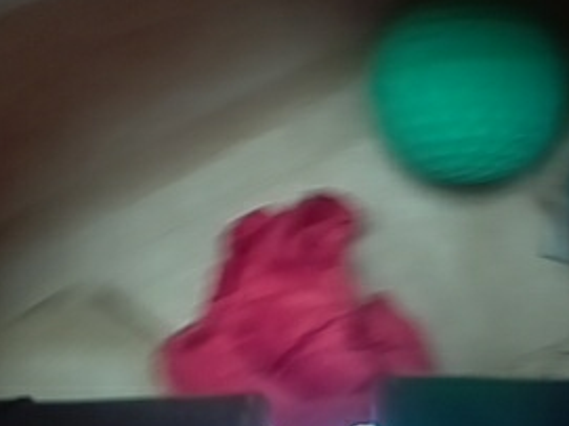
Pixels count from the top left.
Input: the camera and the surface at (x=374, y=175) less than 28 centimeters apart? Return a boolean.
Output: true
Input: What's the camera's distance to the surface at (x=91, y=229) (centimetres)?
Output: 17.4 centimeters
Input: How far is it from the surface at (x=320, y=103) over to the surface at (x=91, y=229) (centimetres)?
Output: 6.5 centimeters
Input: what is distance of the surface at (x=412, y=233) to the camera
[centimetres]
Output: 16.7 centimeters
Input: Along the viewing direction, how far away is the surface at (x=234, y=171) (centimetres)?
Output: 17.3 centimeters
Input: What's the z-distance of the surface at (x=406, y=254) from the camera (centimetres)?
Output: 16.6 centimeters
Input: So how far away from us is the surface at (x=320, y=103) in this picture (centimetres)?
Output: 17.2 centimeters
